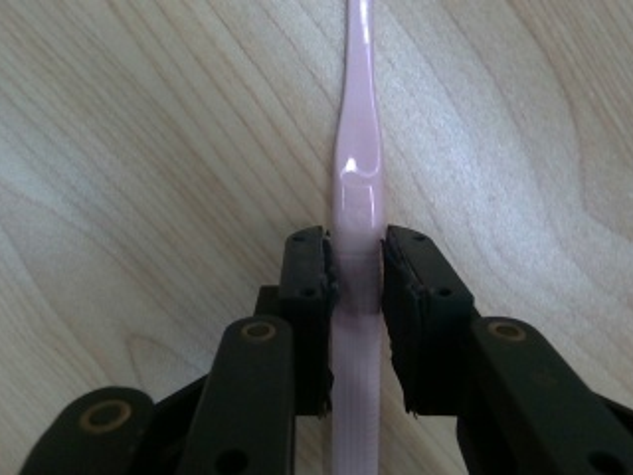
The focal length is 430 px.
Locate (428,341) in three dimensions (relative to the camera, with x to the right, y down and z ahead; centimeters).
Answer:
(1.9, 1.8, 7.3)

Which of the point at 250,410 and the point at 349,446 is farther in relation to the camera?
the point at 349,446

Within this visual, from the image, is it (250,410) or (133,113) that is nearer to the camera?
(250,410)

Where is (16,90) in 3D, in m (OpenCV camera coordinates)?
(-0.078, -0.039, 0.112)

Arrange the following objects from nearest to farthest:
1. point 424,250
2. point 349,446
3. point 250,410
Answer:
1. point 250,410
2. point 424,250
3. point 349,446

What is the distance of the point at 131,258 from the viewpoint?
0.385 feet

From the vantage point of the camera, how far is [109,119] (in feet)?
0.367

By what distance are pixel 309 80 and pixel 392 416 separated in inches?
3.51

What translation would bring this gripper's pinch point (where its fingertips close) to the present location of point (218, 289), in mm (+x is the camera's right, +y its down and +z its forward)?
(-36, 8, 6)

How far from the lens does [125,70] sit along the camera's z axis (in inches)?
4.33

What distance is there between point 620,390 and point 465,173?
2.99 inches

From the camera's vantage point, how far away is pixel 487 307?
117 mm

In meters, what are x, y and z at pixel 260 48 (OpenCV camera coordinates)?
(-0.014, -0.048, 0.108)

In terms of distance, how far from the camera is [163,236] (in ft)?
0.381

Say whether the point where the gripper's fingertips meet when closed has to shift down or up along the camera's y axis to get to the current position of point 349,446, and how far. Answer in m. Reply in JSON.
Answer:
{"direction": "down", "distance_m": 0.045}

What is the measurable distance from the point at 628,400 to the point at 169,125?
147mm

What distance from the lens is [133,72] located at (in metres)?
0.110

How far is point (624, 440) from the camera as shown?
0.158ft

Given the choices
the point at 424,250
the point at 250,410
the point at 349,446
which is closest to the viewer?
the point at 250,410

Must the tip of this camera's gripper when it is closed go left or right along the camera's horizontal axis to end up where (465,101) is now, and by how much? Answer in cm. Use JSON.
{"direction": "right", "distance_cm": 2.9}

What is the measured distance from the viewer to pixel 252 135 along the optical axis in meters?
0.112

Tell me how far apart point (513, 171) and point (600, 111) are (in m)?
0.026

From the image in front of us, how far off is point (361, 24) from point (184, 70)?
0.046 metres

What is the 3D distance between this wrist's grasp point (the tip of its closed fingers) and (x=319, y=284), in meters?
0.038

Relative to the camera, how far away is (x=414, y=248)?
8.6cm

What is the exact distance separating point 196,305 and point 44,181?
0.173 feet

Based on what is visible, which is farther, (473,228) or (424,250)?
(473,228)
